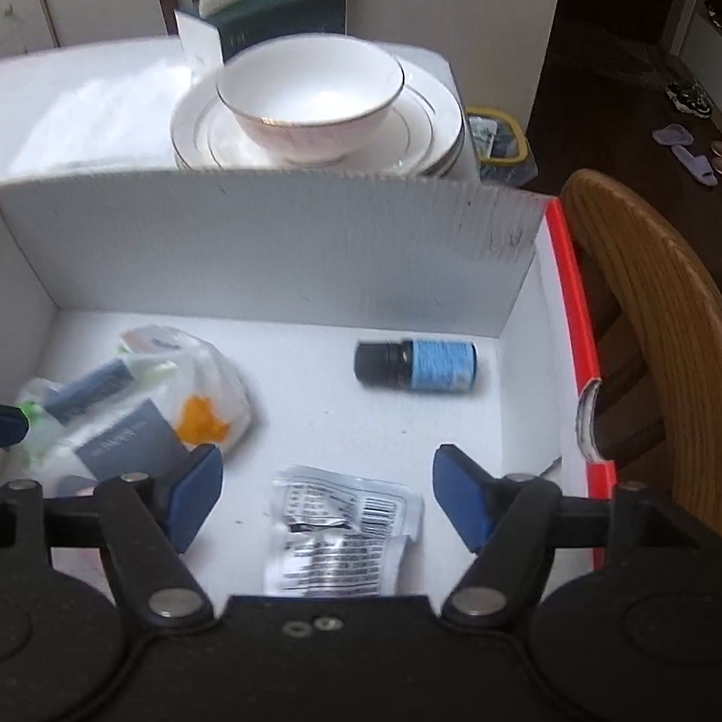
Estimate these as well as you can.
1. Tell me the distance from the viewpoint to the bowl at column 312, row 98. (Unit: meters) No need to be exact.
Somewhere near 0.32m.
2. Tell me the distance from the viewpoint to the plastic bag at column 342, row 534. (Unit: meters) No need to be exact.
Somewhere near 0.21m.
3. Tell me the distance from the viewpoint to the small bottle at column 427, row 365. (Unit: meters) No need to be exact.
Somewhere near 0.25m.
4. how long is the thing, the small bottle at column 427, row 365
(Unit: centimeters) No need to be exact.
around 6cm
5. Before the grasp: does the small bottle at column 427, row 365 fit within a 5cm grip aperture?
Yes
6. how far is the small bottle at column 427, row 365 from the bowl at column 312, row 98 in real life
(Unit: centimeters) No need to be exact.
Best guess: 20cm.
